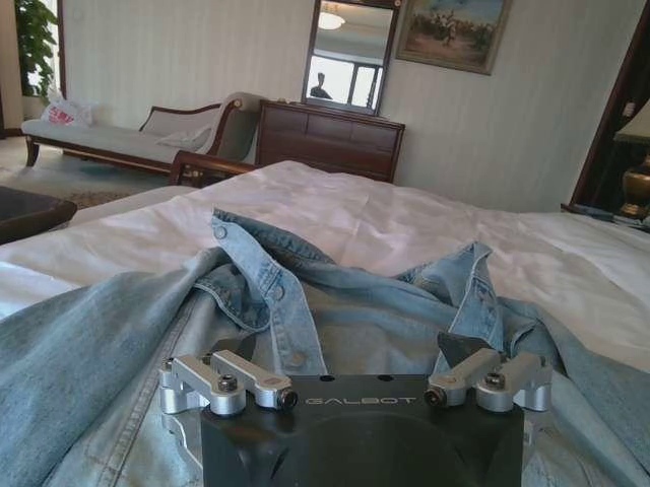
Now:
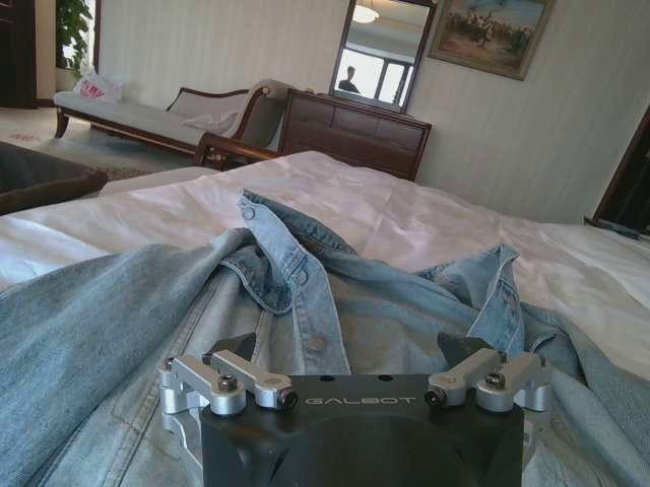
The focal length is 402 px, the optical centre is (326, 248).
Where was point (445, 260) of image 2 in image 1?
[423, 260]
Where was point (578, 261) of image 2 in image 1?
[556, 248]
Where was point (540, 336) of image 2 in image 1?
[519, 329]
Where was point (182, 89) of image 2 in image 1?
[153, 108]
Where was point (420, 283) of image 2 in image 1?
[399, 287]
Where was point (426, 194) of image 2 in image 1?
[403, 194]
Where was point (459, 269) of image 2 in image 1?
[437, 269]
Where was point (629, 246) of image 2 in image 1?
[604, 229]
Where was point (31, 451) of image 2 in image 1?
out of view
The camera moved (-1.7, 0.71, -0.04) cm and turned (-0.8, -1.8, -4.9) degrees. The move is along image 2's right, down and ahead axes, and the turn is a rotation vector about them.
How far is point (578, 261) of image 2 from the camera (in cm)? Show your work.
Same point in image 1: (556, 248)
Lens distortion: small
With the camera's turn undone = (556, 248) rotated by (0.8, 1.8, 4.9) degrees = (572, 263)
Disparity in x = 572 - 578 = -6 px, too small to triangulate
Depth ≈ 116.6 cm
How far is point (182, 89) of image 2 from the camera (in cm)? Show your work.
Same point in image 1: (153, 108)
Lens distortion: small
With the camera's turn undone = (153, 108) rotated by (0.8, 1.8, 4.9) degrees = (180, 90)
Disparity in x = 180 - 182 = -2 px, too small to triangulate
Depth ≈ 387.0 cm
